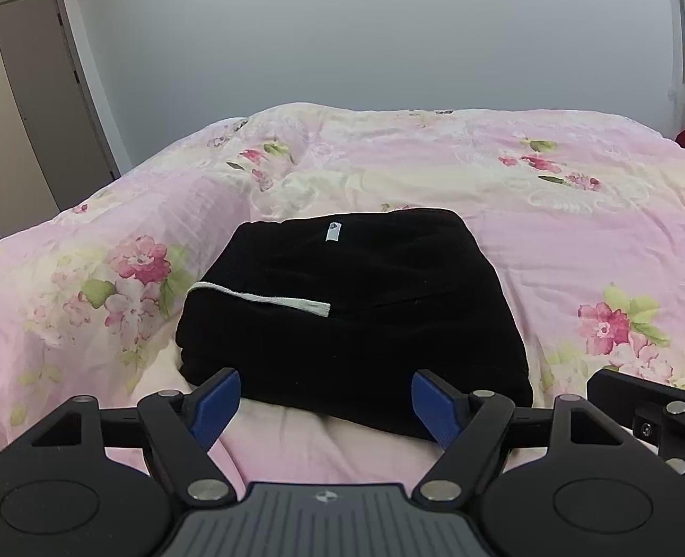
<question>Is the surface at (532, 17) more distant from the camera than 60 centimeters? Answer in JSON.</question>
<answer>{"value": true}</answer>
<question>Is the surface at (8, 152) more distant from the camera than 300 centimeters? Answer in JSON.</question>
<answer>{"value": false}</answer>
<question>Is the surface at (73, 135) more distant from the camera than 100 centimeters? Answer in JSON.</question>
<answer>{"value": true}</answer>
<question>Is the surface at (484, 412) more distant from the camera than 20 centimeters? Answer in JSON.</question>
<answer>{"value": false}</answer>
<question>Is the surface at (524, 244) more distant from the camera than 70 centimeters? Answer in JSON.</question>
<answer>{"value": false}</answer>
